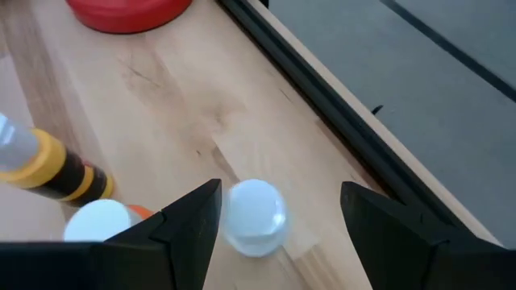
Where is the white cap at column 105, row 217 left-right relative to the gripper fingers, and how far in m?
left by 0.074 metres

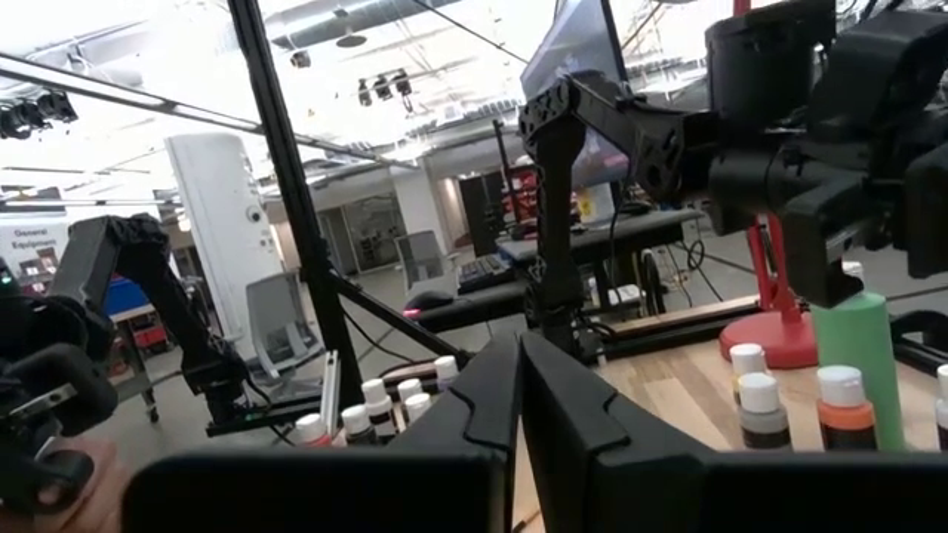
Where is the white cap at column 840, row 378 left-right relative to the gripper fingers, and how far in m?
right by 0.257 metres

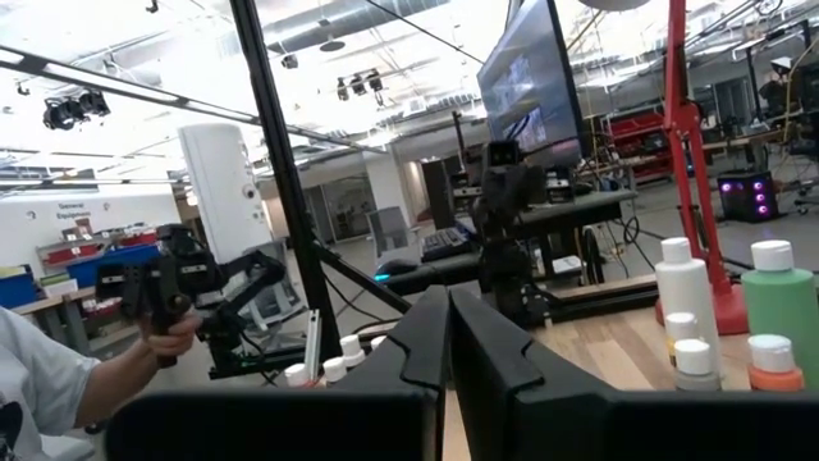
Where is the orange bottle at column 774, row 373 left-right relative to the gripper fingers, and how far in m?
right by 0.282 metres

